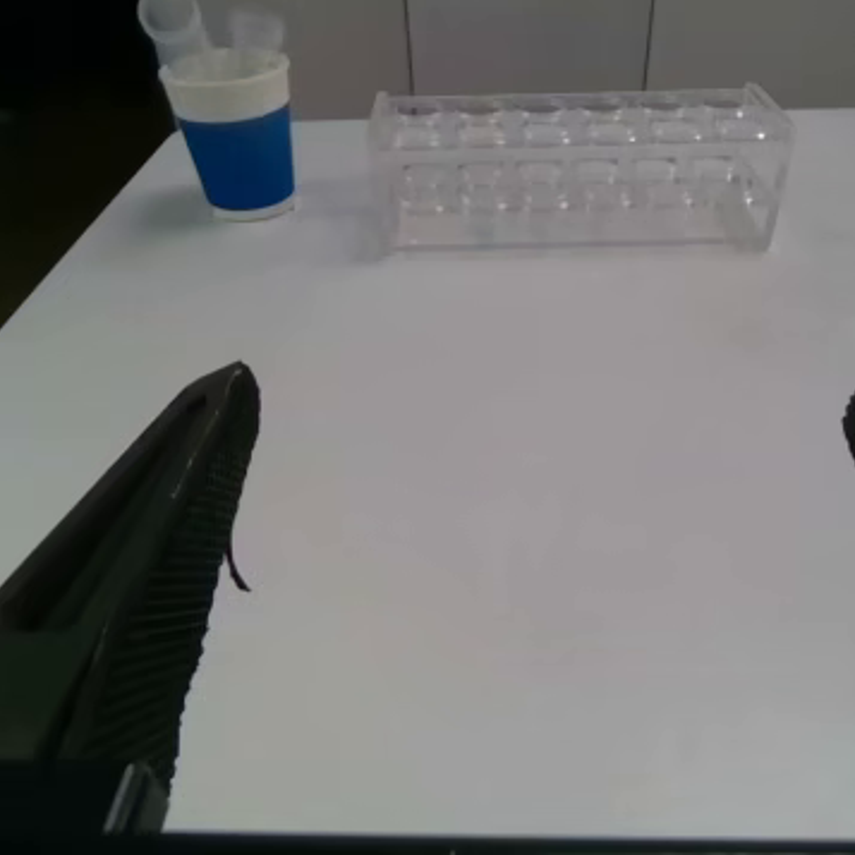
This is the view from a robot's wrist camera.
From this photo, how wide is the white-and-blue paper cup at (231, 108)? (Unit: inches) 2.5 in.
